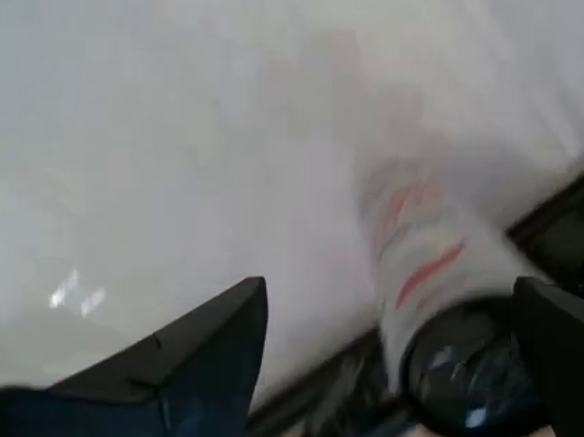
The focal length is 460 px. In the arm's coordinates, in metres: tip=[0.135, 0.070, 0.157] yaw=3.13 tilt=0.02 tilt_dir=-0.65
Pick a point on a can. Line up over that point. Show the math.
Can: pixel (448, 266)
Going straight down, the gripper lands at: (376, 156)
Gap right in the image ~ 0.018 m
Gap up in the image ~ -0.006 m
Image right, in the arm's axes = (cos(yaw), sin(yaw)) = (cos(3.13), sin(3.13)) = (-1.000, 0.012)
Image up, in the arm's axes = (-sin(yaw), cos(yaw)) = (-0.012, -1.000)
Move = gap right * image right + gap up * image up = 0.018 * (-1.000, 0.012) + (-0.006) * (-0.012, -1.000) = (-0.018, 0.006) m
New position = tip + move = (0.135, 0.070) + (-0.018, 0.006) = (0.117, 0.076) m
Length of the move = sqrt((-0.018)**2 + 0.006**2) = 0.019 m
Lined up to begin with (within 0.02 m)? 0.019 < 0.02, so yes
